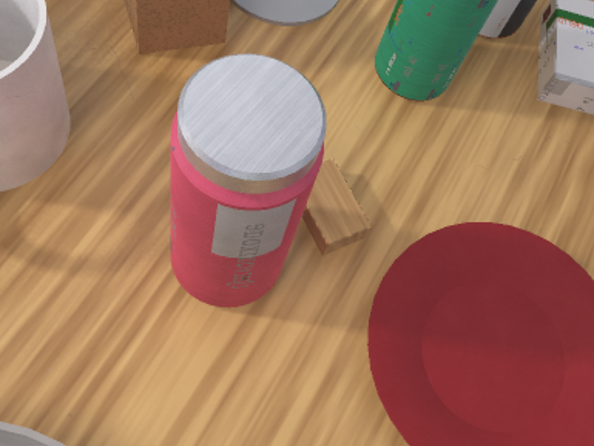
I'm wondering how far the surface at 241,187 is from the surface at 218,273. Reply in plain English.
Around 8.8 cm, point to point.

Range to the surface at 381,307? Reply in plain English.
The surface at 381,307 sits about 40.5 cm away.

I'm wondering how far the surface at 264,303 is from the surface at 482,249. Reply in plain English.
Close to 13.2 cm.

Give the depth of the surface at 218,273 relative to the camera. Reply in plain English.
About 35.7 cm from the camera.

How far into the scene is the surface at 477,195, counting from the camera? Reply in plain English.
It's about 46.2 cm away.

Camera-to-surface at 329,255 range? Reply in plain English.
43.0 cm from the camera.

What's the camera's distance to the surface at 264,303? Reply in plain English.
Depth: 41.2 cm.

